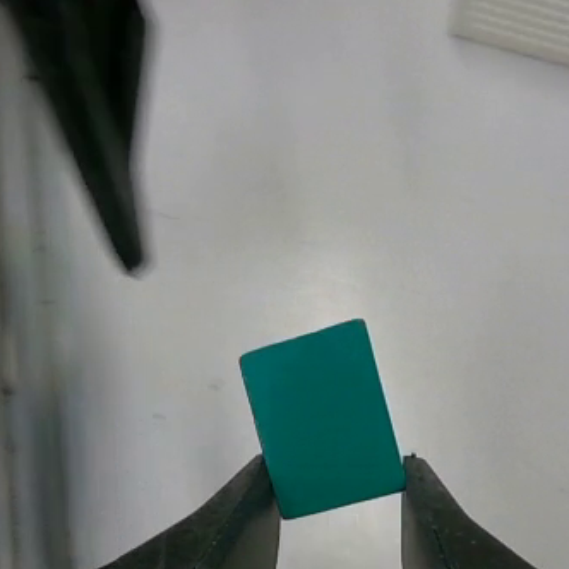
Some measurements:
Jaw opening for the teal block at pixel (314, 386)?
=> 2.5 cm
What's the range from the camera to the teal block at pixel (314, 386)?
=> 13.1 cm
